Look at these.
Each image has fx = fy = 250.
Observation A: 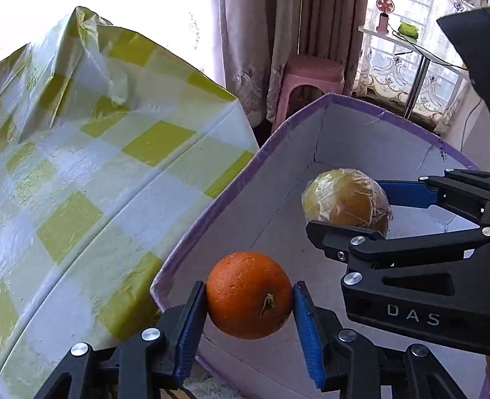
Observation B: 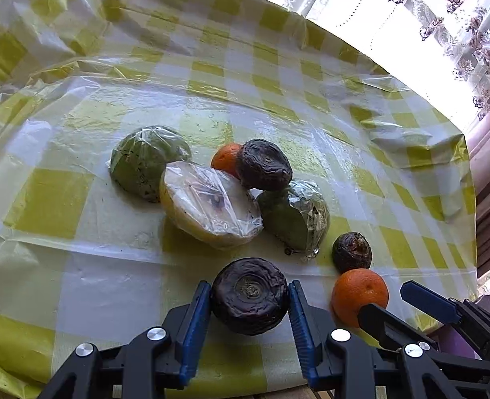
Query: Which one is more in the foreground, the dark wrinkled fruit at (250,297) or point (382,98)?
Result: dark wrinkled fruit at (250,297)
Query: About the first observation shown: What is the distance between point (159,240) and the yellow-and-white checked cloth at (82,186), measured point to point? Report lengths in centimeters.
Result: 10.7
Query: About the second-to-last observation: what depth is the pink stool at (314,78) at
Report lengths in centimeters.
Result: 97.1
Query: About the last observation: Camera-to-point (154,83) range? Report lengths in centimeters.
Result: 27.6
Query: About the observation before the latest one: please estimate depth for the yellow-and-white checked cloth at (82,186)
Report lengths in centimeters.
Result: 18.9
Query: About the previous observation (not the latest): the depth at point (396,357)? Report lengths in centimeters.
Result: 5.8
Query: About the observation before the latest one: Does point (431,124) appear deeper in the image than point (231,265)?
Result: yes
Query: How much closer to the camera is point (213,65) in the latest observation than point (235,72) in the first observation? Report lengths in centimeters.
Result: 56.6
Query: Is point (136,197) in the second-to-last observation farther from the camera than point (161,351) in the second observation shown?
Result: yes
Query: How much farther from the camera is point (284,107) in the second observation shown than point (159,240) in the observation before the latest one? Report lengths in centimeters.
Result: 22.0
